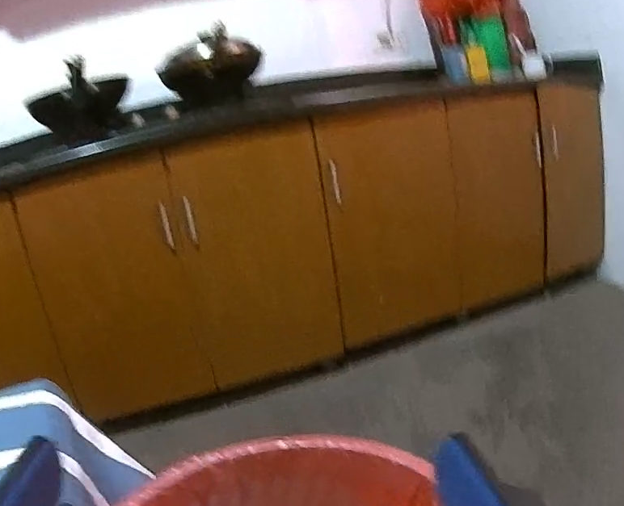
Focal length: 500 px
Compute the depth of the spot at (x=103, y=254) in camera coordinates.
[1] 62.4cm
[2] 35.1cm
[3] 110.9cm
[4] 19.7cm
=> [3]
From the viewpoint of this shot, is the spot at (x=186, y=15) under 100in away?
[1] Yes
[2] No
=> [1]
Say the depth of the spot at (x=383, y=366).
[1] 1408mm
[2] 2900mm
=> [1]
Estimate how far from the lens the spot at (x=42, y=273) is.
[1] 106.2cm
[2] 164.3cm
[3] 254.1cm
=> [1]
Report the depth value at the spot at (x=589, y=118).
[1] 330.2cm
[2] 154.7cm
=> [2]
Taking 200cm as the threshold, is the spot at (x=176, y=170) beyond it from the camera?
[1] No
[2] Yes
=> [1]
